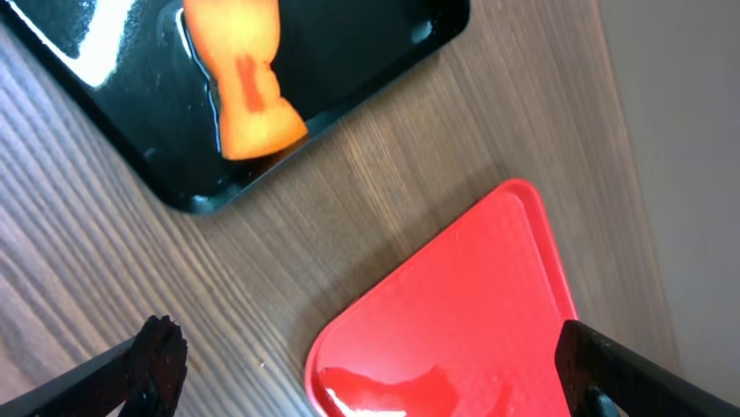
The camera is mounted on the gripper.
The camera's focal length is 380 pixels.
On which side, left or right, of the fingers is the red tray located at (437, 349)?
Right.
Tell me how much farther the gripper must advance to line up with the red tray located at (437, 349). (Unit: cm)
19.8 cm.
